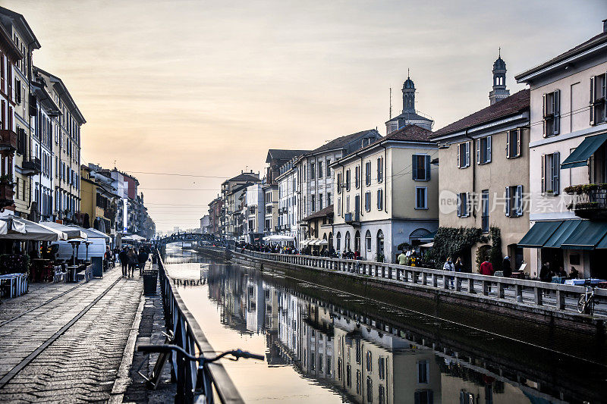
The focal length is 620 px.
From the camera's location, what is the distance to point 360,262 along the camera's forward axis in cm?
3553

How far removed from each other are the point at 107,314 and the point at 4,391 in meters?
9.27

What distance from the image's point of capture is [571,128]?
25250mm

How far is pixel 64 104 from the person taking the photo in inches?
2320

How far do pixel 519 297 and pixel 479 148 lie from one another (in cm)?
1627

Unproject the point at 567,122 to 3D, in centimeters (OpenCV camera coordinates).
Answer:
(1095, -331, 2555)

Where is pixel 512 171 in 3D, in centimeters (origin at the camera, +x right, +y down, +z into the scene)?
(1036, -150, 3050)

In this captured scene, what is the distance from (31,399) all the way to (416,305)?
20.0m

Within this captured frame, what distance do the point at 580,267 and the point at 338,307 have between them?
11645 mm

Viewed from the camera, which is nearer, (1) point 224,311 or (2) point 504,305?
(2) point 504,305

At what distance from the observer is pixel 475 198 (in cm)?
3369

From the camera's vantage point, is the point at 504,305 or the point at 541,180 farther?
the point at 541,180

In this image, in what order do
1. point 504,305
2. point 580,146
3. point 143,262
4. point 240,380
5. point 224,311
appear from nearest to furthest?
point 240,380 < point 504,305 < point 580,146 < point 224,311 < point 143,262

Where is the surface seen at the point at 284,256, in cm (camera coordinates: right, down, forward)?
(-178, 503, 5666)

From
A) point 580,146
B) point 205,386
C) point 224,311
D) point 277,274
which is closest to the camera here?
point 205,386

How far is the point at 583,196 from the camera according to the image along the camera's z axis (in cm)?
2353

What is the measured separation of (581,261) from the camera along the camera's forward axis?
2464 cm

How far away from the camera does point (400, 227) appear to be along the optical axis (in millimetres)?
45219

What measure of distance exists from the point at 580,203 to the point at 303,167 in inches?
2192

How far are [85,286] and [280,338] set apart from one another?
37.8ft

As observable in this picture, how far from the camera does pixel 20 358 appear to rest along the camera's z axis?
36.0 ft

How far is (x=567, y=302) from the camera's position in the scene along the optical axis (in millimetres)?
16469

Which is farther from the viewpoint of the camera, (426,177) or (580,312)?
(426,177)
